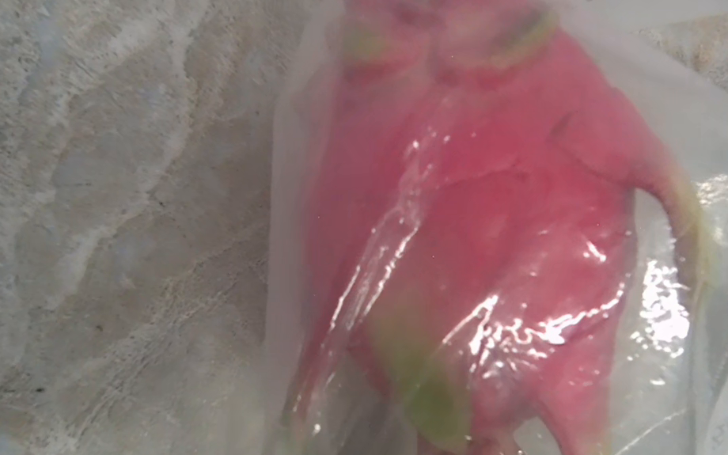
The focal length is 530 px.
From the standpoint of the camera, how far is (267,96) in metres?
0.192

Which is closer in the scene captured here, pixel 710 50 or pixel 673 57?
pixel 673 57

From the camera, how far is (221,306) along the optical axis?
0.175 metres

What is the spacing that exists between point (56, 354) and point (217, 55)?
4.03 inches

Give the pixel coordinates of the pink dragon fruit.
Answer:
(481, 250)

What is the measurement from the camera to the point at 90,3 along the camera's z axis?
166 millimetres

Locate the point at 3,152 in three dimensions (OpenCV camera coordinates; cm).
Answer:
(-10.1, -2.0, 14.9)

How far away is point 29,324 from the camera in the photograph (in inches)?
5.80

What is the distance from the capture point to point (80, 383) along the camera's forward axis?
0.152 meters

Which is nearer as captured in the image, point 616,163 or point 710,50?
point 616,163

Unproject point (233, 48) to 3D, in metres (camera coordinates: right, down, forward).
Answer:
(-0.046, -0.058, 0.188)

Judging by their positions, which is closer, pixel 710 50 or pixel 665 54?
pixel 665 54

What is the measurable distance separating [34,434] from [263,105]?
11.8 cm

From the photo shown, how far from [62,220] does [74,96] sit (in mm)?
35

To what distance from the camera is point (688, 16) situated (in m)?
0.238

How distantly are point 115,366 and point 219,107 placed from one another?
85 millimetres

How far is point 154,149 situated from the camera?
170 millimetres

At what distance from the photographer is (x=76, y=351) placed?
5.99 inches
